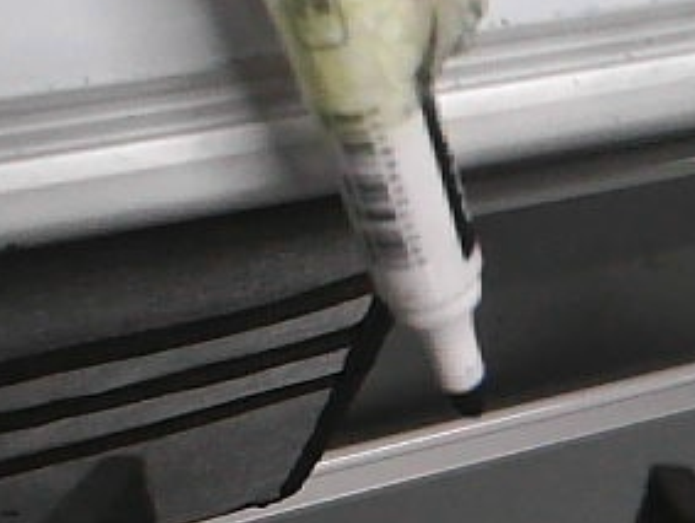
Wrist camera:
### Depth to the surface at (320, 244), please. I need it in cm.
28.0 cm.

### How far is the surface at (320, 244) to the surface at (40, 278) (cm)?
6.2 cm.

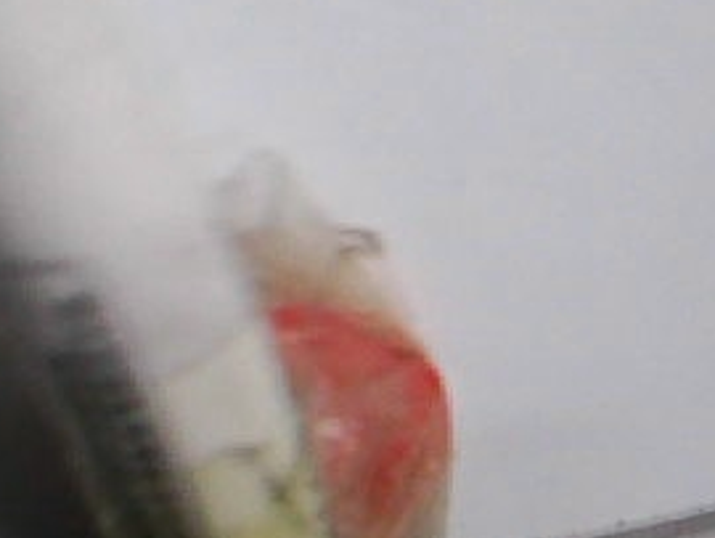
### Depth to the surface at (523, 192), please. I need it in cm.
11.2 cm.

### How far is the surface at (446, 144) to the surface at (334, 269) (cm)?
1.4 cm.

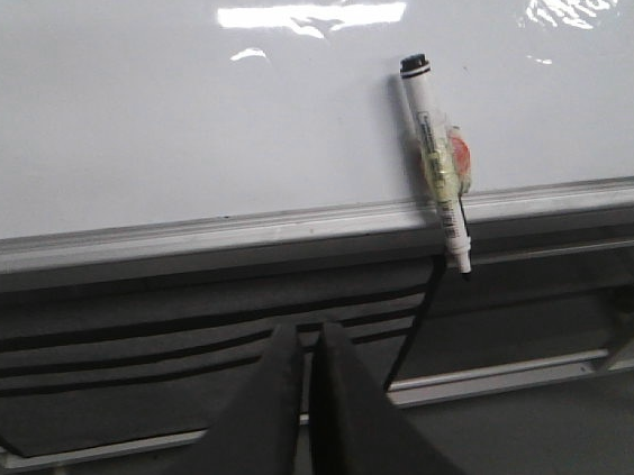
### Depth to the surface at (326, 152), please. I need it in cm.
30.5 cm.

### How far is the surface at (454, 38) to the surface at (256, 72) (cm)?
11.0 cm.

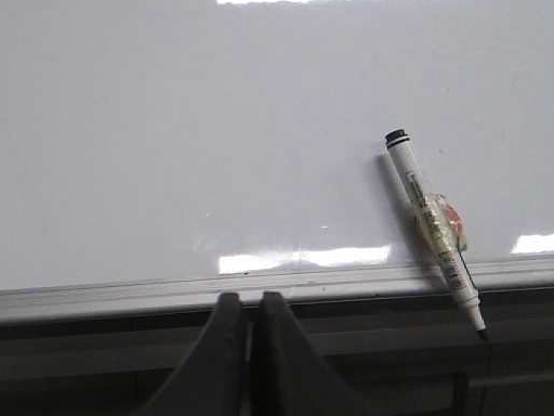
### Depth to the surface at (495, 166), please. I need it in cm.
37.2 cm.

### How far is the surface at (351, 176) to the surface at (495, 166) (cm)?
10.1 cm.

